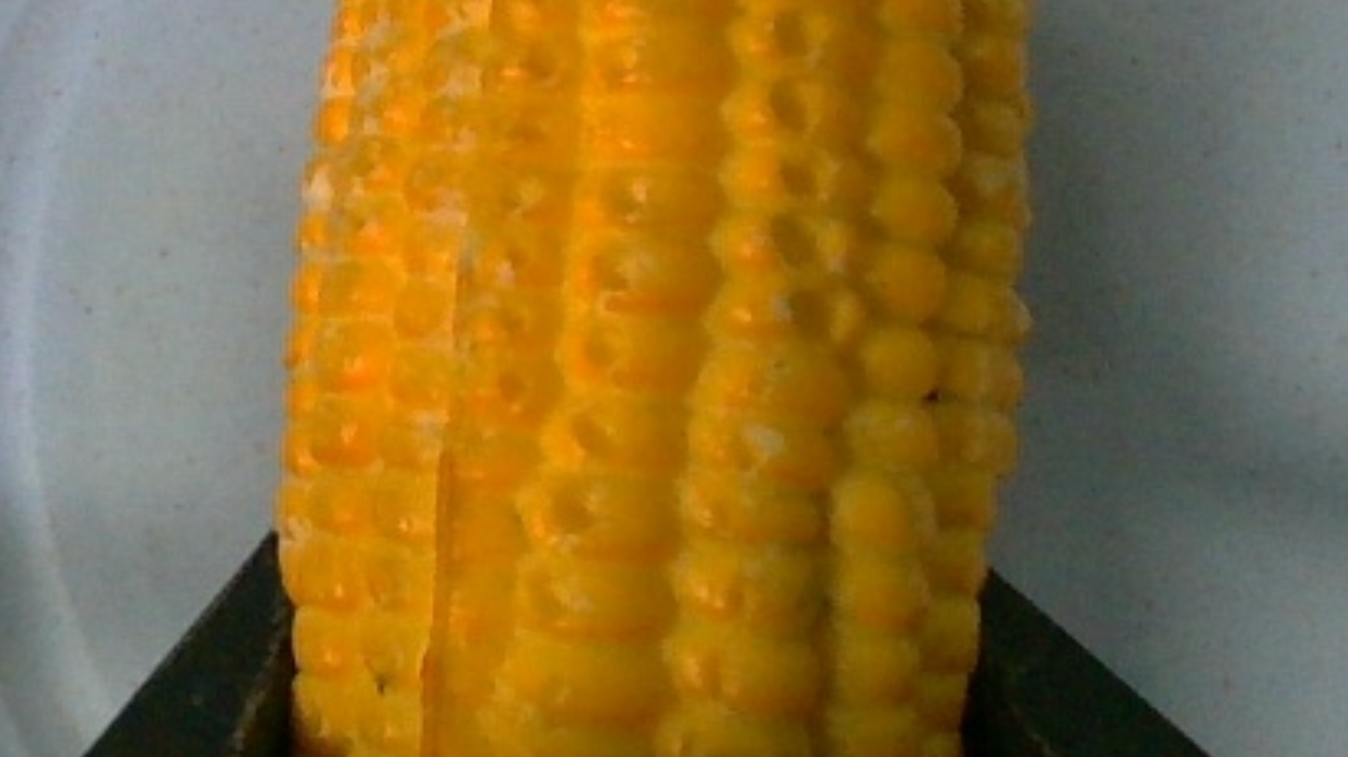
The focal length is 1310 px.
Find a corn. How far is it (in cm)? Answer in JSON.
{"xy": [654, 375], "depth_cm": 6.9}
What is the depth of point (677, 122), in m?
0.07
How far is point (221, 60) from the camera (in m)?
0.12
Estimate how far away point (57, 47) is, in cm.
12.3
